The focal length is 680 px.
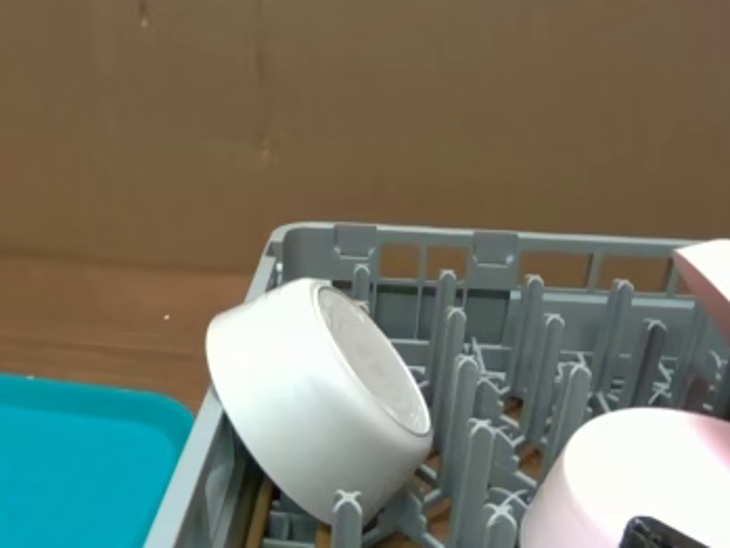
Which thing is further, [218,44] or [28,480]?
[218,44]

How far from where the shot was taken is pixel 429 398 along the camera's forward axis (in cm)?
45.0

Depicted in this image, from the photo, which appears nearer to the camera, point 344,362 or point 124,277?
point 344,362

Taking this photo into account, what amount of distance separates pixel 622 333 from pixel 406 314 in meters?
0.142

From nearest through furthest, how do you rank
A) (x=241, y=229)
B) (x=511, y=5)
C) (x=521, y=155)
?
(x=511, y=5) → (x=521, y=155) → (x=241, y=229)

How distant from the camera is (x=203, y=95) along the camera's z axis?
0.584 meters

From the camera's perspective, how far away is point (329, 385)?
26.6cm

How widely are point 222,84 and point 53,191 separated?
203 mm

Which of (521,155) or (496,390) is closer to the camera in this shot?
(496,390)

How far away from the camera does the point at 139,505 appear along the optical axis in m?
0.348

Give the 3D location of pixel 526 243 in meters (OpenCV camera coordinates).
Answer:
(0.107, -0.020, 0.475)

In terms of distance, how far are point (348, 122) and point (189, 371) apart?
251mm

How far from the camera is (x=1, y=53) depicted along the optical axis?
0.583 m

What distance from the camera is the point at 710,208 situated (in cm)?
59.3

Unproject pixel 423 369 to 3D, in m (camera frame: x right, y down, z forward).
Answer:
(0.039, 0.066, 0.474)

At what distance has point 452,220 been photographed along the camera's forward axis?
611mm

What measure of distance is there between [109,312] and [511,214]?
353 millimetres

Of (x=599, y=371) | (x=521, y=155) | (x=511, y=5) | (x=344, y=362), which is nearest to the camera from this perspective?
(x=344, y=362)

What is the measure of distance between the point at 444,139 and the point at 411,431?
1.146 ft

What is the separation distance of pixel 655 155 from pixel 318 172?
10.81 inches

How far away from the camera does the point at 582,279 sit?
1.609 ft

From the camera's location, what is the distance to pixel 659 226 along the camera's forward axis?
1.973 feet

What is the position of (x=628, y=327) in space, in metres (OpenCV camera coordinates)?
(0.175, 0.036, 0.476)
